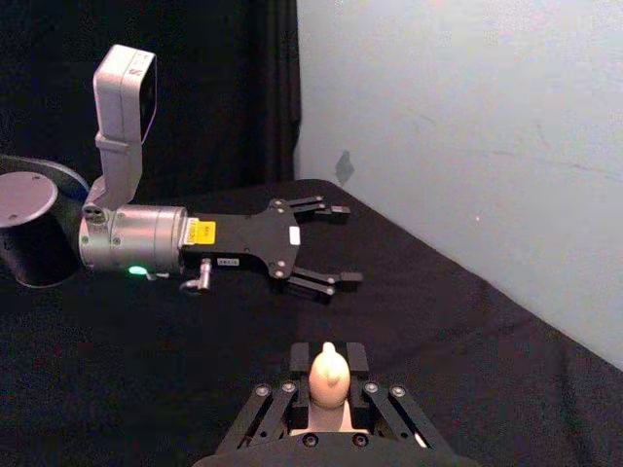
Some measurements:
Farther one, the spot at pixel (364, 336) or the spot at pixel (398, 175)?
Answer:
spot at pixel (398, 175)
Find the depth of the spot at pixel (427, 365). Report lengths in centimeters. A rough figure will do. Number only.
Answer:
38
Locate a yellow label and estimate the distance from the camera (centimeters).
Answer:
(201, 232), 32cm
Is there a small white sticker in view?
Answer:
yes
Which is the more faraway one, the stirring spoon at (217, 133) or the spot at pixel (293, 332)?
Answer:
not found
